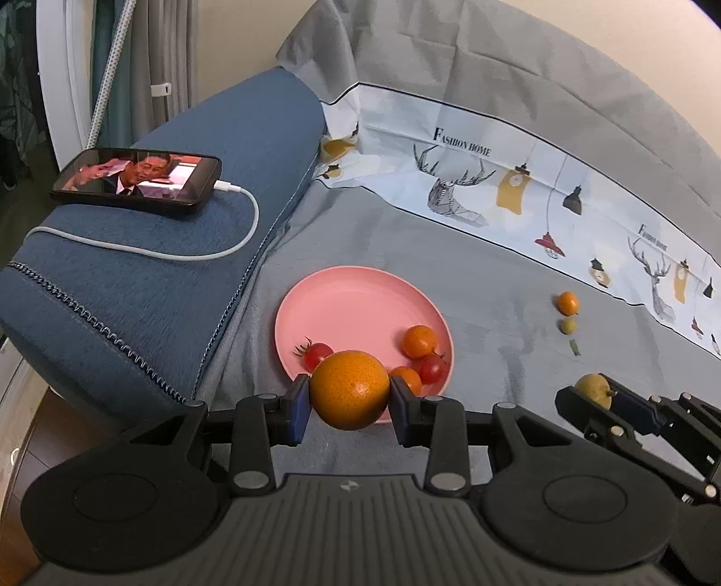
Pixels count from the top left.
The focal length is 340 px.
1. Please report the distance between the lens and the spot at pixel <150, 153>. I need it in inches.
9.8 inches
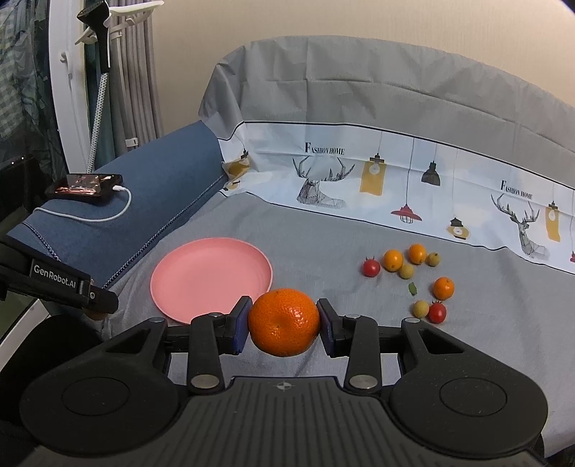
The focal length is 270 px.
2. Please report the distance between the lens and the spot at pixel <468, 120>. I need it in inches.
22.1 inches
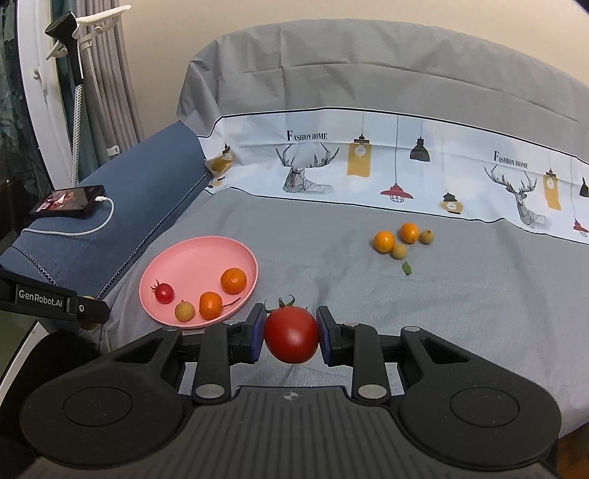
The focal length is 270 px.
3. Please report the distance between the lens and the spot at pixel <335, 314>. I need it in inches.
14.6 inches
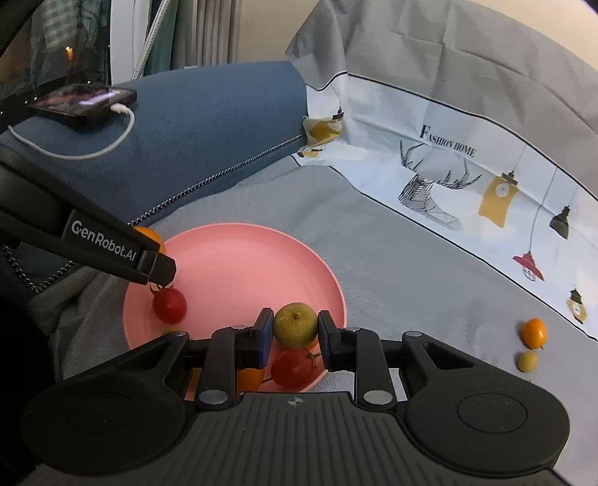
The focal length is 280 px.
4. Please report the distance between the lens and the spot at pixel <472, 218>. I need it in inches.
17.0 inches
